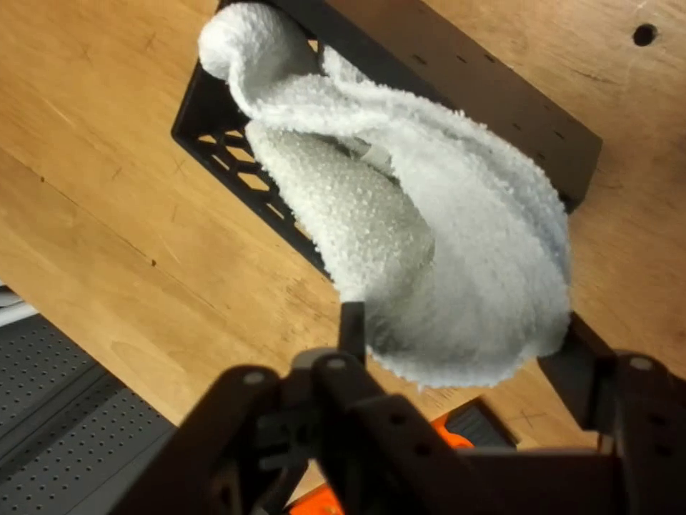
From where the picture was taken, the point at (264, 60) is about 0.18 m away.
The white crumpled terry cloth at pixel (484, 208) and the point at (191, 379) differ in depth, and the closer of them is the white crumpled terry cloth at pixel (484, 208).
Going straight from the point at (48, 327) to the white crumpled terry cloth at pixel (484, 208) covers 1.18 m.
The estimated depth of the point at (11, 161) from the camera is 0.49 m.
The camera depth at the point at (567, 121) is 0.25 m.
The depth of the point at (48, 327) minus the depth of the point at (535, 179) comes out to 0.97 m.
